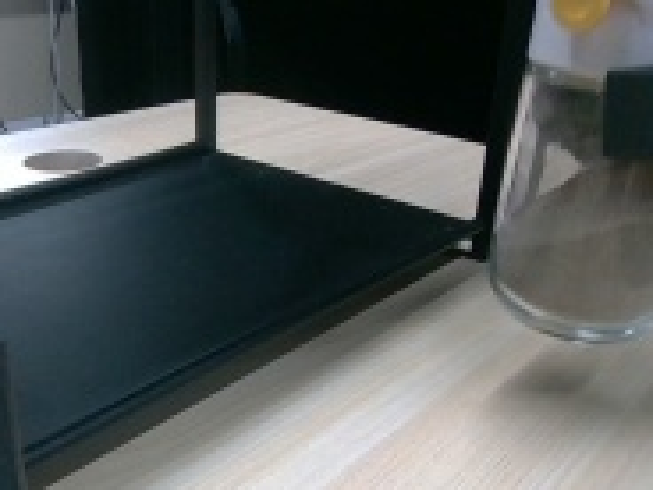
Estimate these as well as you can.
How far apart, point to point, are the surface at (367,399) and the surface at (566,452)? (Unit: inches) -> 2.8 in
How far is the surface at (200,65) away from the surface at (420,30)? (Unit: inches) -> 32.9 in
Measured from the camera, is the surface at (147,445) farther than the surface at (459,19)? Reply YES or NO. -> NO
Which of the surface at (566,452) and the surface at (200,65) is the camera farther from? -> the surface at (200,65)
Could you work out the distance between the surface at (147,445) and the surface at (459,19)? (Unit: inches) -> 42.1 in
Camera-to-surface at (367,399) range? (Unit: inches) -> 10.8 in
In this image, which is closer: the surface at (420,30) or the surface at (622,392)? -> the surface at (622,392)
